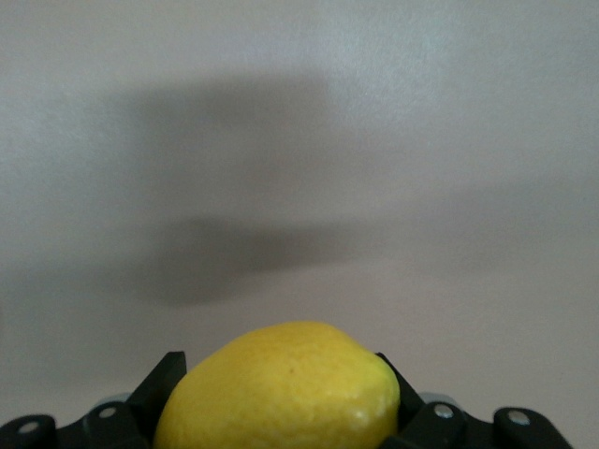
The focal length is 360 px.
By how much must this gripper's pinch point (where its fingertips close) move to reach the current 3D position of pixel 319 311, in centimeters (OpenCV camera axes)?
(2.5, 1.0, 13.0)

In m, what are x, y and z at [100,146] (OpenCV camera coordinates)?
(-0.143, -0.057, 0.255)

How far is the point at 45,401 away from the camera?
332 mm

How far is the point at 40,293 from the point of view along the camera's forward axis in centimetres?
29.6

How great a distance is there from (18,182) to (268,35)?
0.212m

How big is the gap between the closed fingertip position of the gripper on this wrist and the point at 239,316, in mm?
141

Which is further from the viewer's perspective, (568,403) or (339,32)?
(568,403)

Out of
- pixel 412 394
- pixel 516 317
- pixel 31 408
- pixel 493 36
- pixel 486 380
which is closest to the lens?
pixel 412 394

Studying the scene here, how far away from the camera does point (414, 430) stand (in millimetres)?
94

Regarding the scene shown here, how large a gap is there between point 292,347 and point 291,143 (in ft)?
0.542

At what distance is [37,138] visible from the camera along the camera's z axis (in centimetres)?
25.4

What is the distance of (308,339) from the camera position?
4.78 inches

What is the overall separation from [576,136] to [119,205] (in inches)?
12.88

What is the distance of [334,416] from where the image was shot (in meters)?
0.100

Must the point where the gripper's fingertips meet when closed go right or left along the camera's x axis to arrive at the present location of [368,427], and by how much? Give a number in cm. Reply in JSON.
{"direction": "right", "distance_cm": 3.0}

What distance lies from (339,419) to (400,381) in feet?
0.113

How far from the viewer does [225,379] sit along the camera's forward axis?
11.0 centimetres

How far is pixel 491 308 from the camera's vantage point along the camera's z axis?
0.290 metres

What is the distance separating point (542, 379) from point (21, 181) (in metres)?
0.450

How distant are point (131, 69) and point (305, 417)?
23.8 centimetres

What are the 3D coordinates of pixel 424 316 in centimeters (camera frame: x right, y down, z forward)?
(10.0, 7.4, 29.3)

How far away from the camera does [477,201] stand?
0.261m

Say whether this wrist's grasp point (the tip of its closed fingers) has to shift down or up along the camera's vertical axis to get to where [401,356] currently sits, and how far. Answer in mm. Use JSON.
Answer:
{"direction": "down", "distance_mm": 52}

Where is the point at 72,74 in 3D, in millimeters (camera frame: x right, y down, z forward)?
(-153, -101, 240)

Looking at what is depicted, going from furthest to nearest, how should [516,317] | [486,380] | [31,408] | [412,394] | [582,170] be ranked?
[31,408]
[486,380]
[516,317]
[582,170]
[412,394]

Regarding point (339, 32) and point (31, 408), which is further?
point (31, 408)

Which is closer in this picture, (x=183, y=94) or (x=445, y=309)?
(x=183, y=94)
